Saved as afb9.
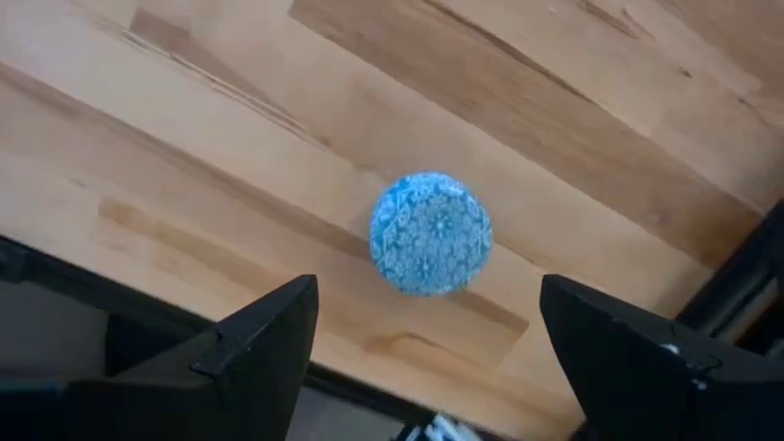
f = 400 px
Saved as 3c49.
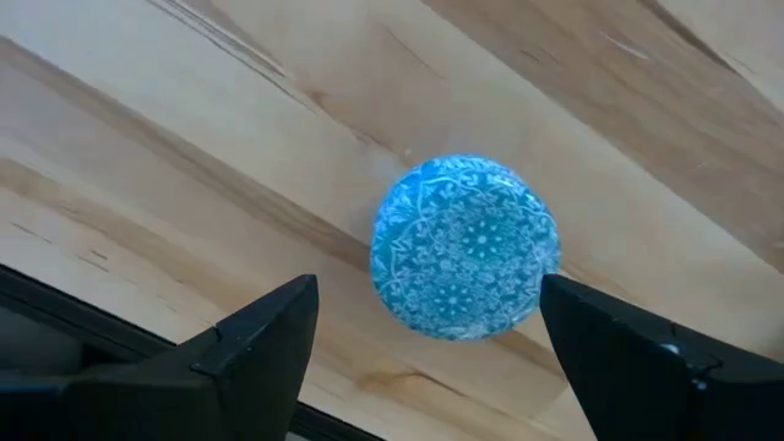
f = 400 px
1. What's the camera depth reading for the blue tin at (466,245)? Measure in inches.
around 5.0 inches
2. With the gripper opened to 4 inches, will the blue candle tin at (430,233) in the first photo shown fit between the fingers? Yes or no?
yes
